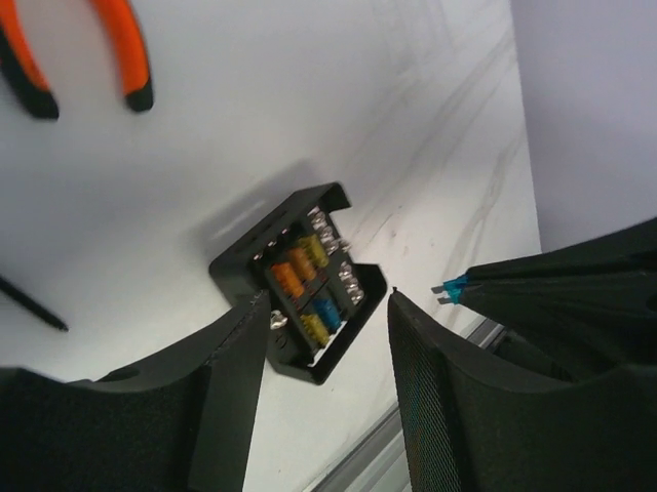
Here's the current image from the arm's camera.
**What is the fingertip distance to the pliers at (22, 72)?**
131 mm

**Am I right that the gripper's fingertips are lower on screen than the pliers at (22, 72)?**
yes

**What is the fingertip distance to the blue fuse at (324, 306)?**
80 mm

